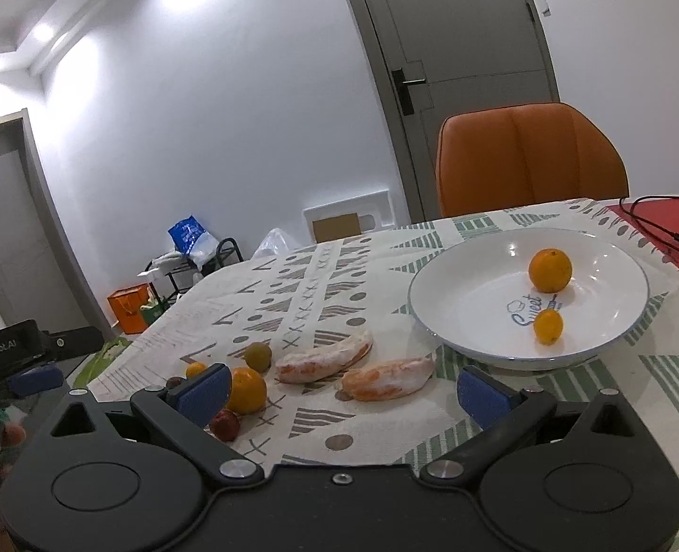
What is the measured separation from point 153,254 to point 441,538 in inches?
99.47

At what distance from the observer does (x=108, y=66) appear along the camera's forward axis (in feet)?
5.38

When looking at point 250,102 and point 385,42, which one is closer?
point 385,42

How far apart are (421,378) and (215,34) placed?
201.5 centimetres

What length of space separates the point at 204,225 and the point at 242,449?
6.546 feet

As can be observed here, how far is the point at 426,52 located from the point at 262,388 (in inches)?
66.12

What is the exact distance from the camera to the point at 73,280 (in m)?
2.18

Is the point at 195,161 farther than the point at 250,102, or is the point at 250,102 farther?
the point at 195,161

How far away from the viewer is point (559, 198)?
27.38 inches

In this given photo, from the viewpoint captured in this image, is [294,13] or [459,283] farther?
[294,13]

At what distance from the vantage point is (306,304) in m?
0.41

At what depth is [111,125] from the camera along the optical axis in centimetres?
182.4

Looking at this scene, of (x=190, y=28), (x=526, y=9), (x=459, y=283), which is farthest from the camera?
(x=190, y=28)

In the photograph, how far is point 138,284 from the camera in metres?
2.31

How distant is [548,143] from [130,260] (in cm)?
256.8

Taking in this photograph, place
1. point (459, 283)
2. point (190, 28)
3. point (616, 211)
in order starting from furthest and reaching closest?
point (190, 28) → point (616, 211) → point (459, 283)

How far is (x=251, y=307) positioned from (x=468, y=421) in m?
0.31

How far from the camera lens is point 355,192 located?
1777 millimetres

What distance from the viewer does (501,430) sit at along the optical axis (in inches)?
2.61

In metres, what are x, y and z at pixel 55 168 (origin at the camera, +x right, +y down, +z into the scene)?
(-2.201, -0.843, 1.978)

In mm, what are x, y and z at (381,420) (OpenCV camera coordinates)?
(29, 98, 225)

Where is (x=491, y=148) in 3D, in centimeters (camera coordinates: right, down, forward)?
(33.8, -28.7, 70.3)

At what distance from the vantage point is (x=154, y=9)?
4.763 ft
